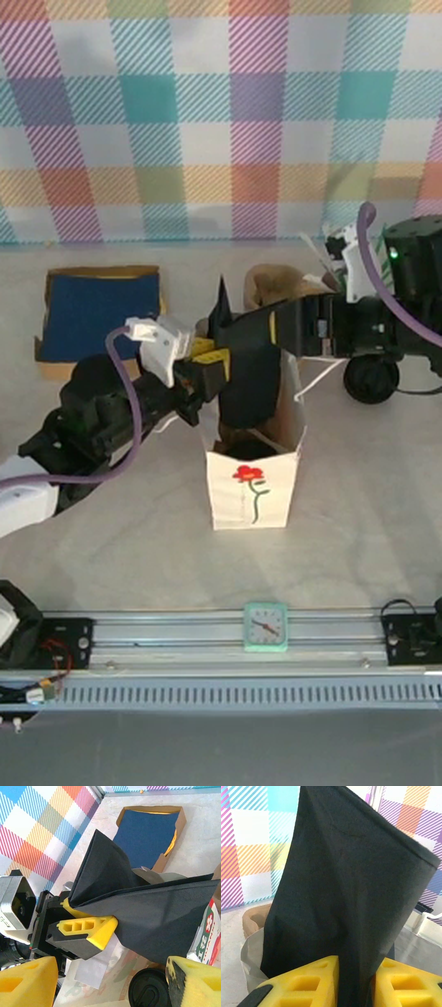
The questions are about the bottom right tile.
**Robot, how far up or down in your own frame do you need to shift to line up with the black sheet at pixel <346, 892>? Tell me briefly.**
Just 0.039 m up.

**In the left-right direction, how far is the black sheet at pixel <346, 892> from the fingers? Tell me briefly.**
0.004 m to the left, approximately.

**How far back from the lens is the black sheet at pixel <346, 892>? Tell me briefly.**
Looks like 0.079 m.

